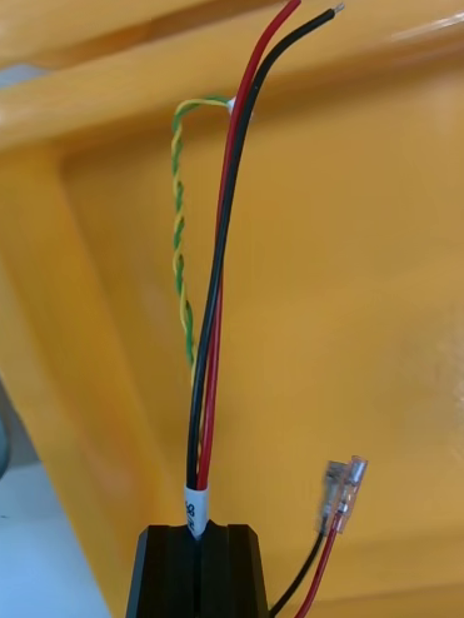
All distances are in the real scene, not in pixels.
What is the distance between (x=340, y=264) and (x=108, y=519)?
13.5 centimetres

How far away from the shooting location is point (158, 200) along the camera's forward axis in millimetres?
199

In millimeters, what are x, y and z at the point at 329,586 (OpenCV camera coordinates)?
(54, 153, 277)

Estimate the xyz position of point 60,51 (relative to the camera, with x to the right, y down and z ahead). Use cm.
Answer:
(-4.3, -6.5, 12.1)

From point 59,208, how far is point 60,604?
23.9 centimetres

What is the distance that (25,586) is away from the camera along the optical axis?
283 millimetres

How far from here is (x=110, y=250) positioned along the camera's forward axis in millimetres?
206

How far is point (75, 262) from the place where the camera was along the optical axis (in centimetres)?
19.7

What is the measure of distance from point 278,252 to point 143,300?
62 millimetres

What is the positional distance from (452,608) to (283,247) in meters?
0.219

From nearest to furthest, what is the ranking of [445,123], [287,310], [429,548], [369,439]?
[445,123] → [287,310] → [369,439] → [429,548]

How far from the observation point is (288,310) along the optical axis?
0.217 metres

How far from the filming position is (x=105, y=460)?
184 mm

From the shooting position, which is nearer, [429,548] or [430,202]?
[430,202]

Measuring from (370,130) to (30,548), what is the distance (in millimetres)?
275

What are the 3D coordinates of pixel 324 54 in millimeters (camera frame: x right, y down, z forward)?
(23, -63, 121)

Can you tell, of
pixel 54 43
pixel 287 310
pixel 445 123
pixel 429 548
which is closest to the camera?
pixel 54 43

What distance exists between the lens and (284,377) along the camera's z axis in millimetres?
229

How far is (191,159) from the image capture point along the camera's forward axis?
0.193 meters

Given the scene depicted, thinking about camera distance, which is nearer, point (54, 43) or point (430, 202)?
point (54, 43)

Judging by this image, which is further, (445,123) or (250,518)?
(250,518)

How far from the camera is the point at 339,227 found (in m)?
0.203

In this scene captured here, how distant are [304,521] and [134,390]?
0.114 metres
